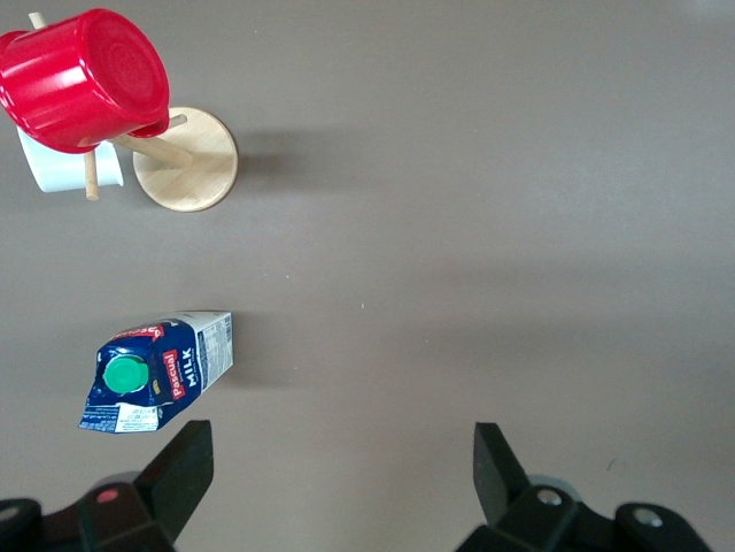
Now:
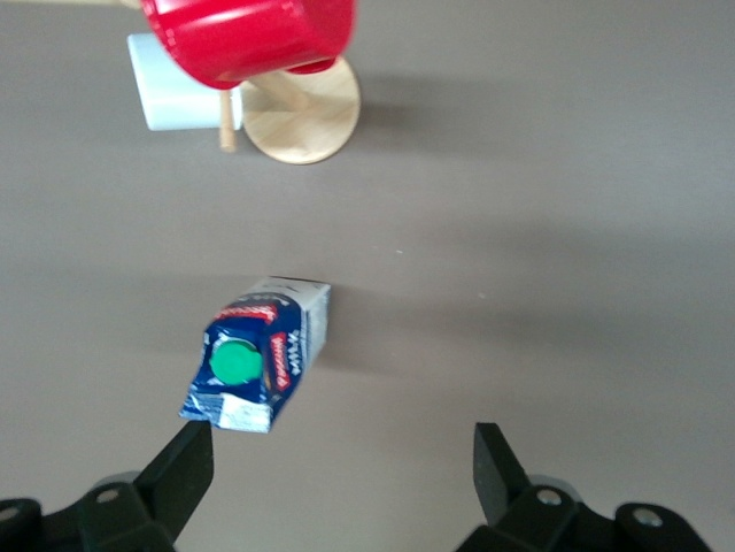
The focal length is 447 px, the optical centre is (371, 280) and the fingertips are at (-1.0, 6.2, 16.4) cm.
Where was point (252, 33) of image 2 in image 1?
[78, 112]
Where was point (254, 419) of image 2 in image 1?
[144, 420]
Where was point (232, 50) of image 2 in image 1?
[71, 126]
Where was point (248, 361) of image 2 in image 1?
[136, 372]
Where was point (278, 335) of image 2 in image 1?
[171, 352]
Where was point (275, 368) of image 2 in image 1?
[170, 381]
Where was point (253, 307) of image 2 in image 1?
[142, 329]
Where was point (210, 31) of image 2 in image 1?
[49, 114]
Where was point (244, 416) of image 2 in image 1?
[135, 419]
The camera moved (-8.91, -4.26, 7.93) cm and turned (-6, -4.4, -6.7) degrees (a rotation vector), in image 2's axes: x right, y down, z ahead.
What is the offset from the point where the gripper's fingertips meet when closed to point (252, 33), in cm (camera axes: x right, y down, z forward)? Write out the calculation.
In image 1: (78, 112)
Lens distortion: small
Without the rotation = (78, 112) rotated by (6, 4.4, 6.7) degrees = (136, 33)
Parallax in x = 136 − 252 = -116 px
Pixels from centre = 136 − 371 = -235 px
Depth = (focal length × move right − pixels from centre × move ahead) / parallax = (447 × (-8.91) − (-235) × 7.93) / (-116) = (-3982.77 − (-1863.55)) / (-116) = -2119.22 / (-116) = 18.3 cm
Right of the camera = (x − centre x) × depth / focal length = (252 − 371) × 18.3 / 447 = -4.9 cm
Down from the camera = (y − centre y) × depth / focal length = (33 − 280) × 18.3 / 447 = -10.1 cm
Offset = (right, down, depth) − fingertips = (-4.9, -10.1, 18.3) − (-1.0, 6.2, 16.4) = (-3.9, -16.3, 1.9) cm
Between the fingers? no
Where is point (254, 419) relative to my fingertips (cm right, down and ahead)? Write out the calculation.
In image 1: (144, 420)
Lens distortion: small
Without the rotation = (144, 420) rotated by (6, 4.4, 6.7) degrees = (179, 343)
Parallax in y = 343 − 419 = -76 px
Pixels from centre = 343 − 280 = 63 px
Depth = (focal length × move down − pixels from centre × move ahead) / parallax = (447 × (-4.26) − 63 × 7.93) / (-76) = (-1904.22 − 499.59) / (-76) = -2403.81 / (-76) = 31.6 cm
Right of the camera = (x − centre x) × depth / focal length = (254 − 371) × 31.6 / 447 = -8.3 cm
Down from the camera = (y − centre y) × depth / focal length = (419 − 280) × 31.6 / 447 = 9.8 cm
Offset = (right, down, depth) − fingertips = (-8.3, 9.8, 31.6) − (-1.0, 6.2, 16.4) = (-7.3, 3.6, 15.2) cm
Between the fingers? no
